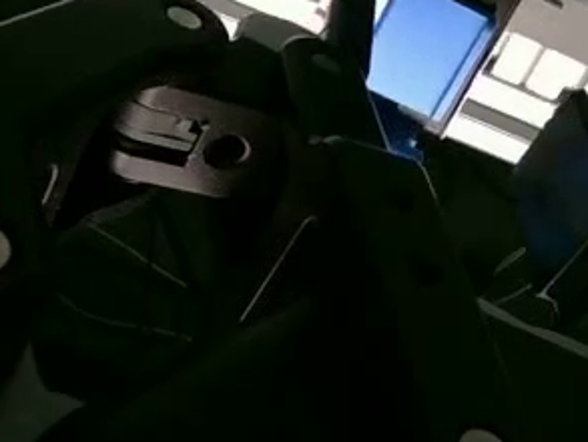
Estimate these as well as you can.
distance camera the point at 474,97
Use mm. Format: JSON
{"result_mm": 340}
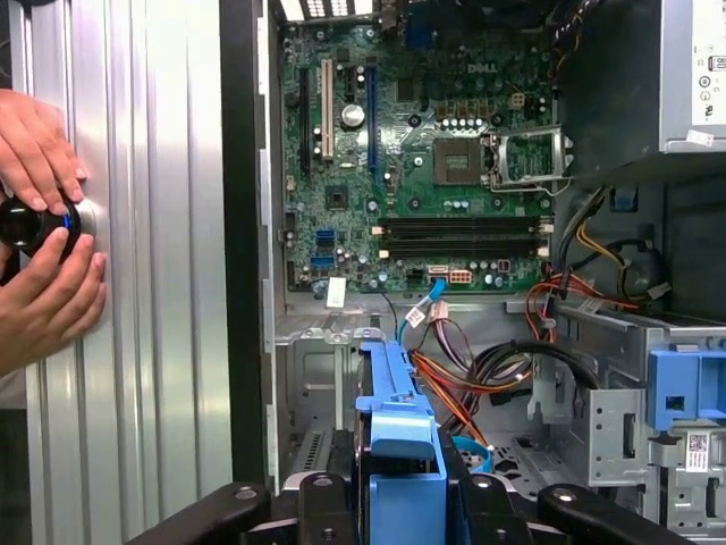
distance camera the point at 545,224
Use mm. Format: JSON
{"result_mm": 389}
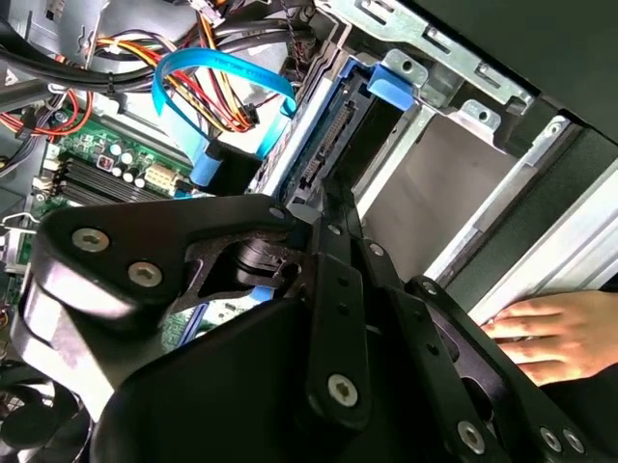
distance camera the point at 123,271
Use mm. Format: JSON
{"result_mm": 69}
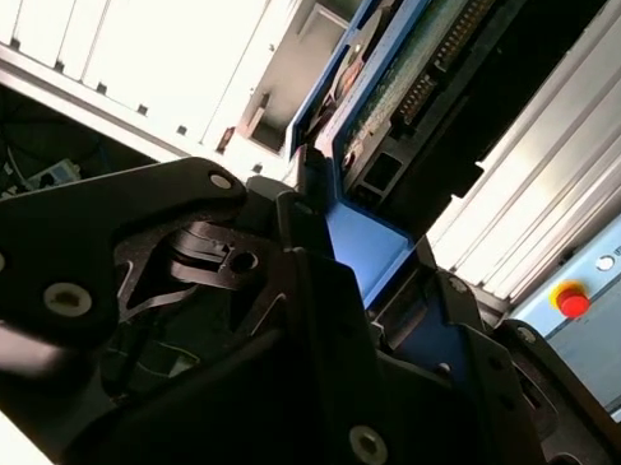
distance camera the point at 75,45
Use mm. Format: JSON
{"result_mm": 442}
